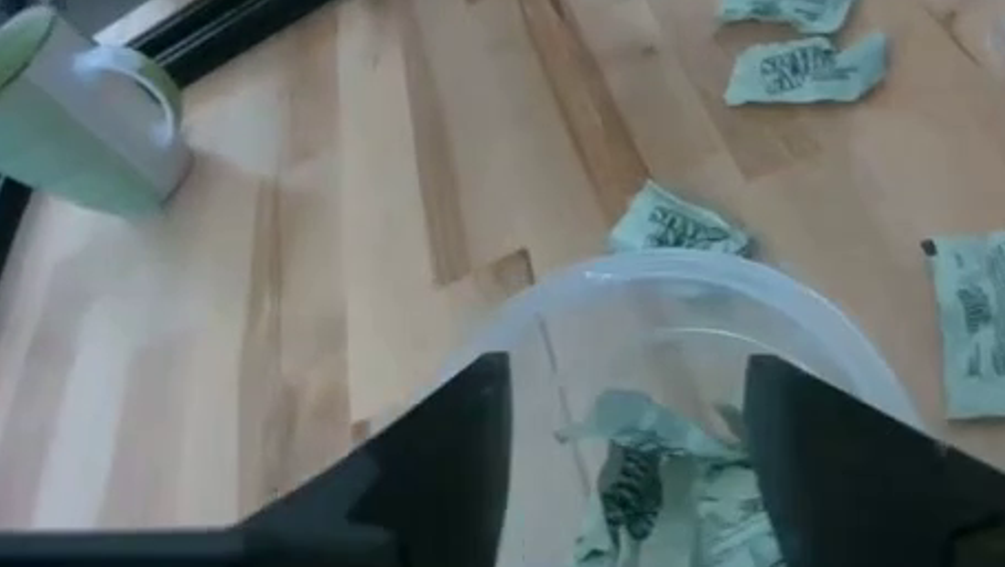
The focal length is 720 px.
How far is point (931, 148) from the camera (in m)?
0.24
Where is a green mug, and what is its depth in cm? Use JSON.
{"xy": [58, 107], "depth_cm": 36.0}
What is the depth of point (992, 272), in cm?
20.2
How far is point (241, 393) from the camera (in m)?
0.31
